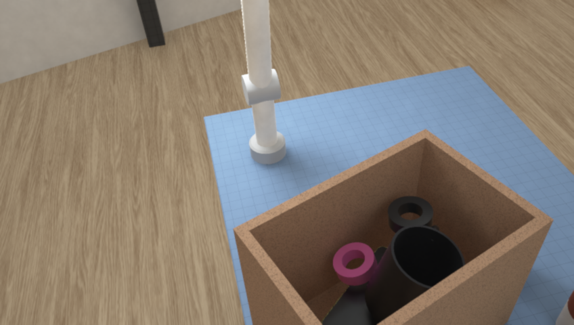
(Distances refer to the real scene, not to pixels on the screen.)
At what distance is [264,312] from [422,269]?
210 millimetres

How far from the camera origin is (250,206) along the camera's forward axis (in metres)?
0.910

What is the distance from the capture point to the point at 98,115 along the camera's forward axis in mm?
2645

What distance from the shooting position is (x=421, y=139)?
0.681 metres

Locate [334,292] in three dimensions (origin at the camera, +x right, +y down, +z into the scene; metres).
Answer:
(0.071, 0.196, 0.767)

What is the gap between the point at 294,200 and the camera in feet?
2.018

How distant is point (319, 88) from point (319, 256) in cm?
207.1

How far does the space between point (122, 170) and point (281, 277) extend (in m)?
1.941

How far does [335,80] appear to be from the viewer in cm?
275.0

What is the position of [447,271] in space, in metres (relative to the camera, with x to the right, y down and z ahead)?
(0.194, 0.133, 0.620)

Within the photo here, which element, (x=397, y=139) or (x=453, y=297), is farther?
(x=397, y=139)

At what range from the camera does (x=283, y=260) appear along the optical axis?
0.660 metres

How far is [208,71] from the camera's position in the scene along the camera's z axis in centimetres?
288.9

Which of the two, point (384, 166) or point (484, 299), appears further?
point (384, 166)

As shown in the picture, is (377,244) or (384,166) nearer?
(384,166)

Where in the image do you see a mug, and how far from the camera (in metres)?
(418, 261), 0.656 metres

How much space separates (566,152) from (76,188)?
2160 millimetres

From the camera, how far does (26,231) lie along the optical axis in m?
2.087
